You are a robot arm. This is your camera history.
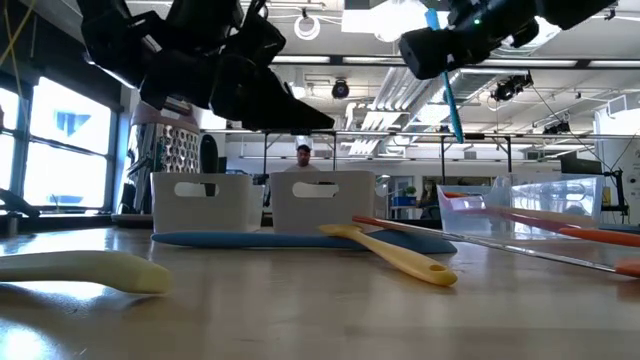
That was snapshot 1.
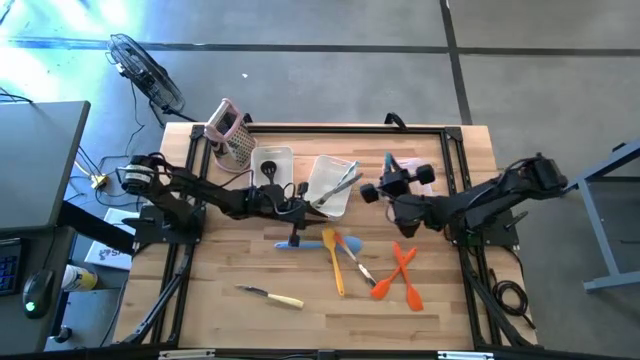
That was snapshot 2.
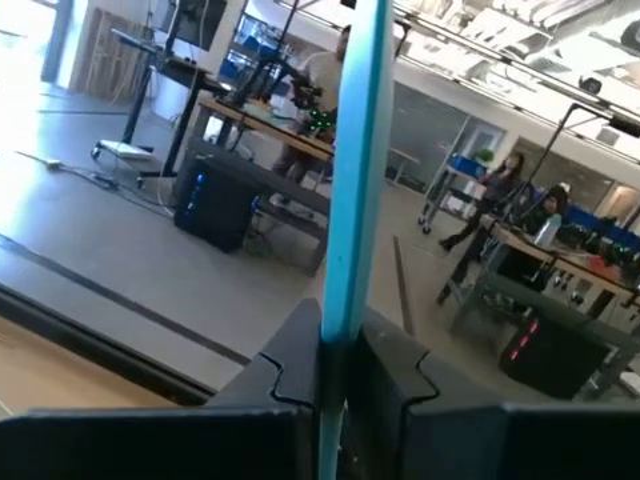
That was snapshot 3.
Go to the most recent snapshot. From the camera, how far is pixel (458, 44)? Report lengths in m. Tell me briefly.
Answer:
Pixel (458, 44) is at a depth of 4.87 metres.
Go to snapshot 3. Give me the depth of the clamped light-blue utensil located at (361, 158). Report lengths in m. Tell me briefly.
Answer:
Measured from the camera, the clamped light-blue utensil located at (361, 158) is 0.08 metres away.
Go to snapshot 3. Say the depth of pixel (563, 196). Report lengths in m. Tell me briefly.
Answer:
The distance between the lens and pixel (563, 196) is 3.26 metres.
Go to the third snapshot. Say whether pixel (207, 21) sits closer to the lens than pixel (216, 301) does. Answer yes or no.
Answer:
No.
